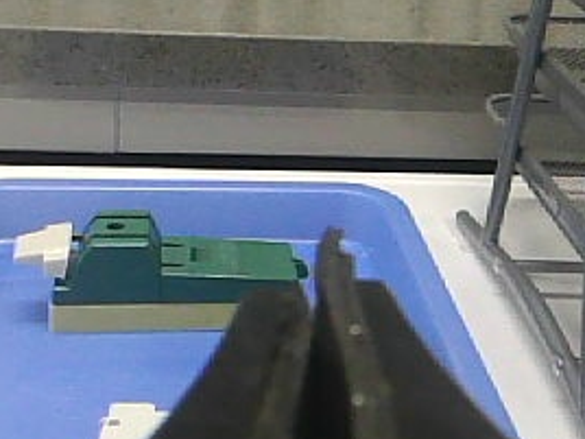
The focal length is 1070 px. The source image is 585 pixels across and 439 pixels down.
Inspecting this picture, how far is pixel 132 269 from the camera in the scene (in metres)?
0.517

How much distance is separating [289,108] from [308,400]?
0.625 metres

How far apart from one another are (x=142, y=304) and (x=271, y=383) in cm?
43.4

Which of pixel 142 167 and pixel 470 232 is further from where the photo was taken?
pixel 142 167

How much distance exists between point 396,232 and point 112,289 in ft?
0.529

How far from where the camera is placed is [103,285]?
0.518 m

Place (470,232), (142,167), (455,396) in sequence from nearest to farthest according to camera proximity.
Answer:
(455,396) → (470,232) → (142,167)

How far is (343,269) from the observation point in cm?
12.2

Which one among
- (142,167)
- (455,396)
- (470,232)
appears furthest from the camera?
(142,167)

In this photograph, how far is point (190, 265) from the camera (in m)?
0.530

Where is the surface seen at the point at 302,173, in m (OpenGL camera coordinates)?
(0.007, 0.031, -0.732)

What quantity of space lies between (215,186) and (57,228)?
0.117m

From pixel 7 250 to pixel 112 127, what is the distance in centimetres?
15.1

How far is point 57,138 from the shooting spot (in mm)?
727

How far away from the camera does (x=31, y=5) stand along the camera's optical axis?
736 mm

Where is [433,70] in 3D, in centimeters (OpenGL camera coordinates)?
(9.5, 10.0, -71.7)

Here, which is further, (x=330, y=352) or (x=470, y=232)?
(x=470, y=232)

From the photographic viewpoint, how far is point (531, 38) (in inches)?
21.21

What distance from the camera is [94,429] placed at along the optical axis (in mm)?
461

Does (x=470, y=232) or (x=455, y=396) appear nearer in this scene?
(x=455, y=396)

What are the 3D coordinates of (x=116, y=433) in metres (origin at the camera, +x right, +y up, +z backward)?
(-0.063, -0.076, -0.399)

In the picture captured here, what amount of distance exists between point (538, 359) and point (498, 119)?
0.532 ft

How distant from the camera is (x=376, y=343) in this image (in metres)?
0.102
